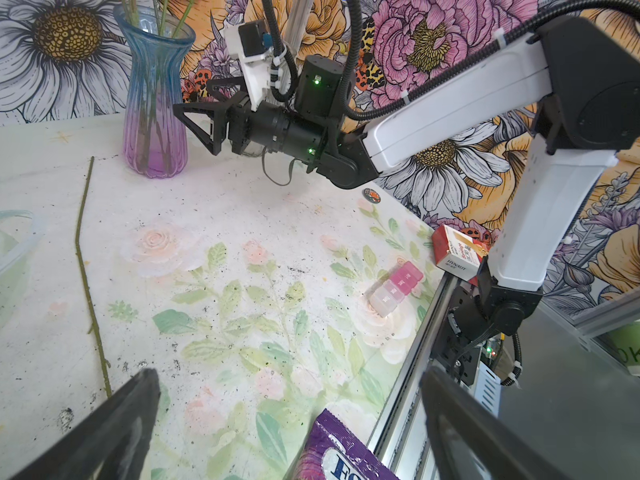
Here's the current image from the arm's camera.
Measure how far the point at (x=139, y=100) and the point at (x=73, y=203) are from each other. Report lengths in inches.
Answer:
6.9 inches
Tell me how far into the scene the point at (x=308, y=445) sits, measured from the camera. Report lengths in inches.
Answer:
12.1 inches
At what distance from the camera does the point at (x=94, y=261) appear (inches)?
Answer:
12.8 inches
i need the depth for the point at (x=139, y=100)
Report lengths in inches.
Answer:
14.5 inches
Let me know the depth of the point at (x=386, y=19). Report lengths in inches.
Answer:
26.5 inches
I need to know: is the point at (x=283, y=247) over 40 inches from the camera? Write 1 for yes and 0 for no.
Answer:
0
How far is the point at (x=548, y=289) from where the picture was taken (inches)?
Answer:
29.0 inches
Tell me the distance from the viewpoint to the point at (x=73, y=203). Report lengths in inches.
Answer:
14.2 inches
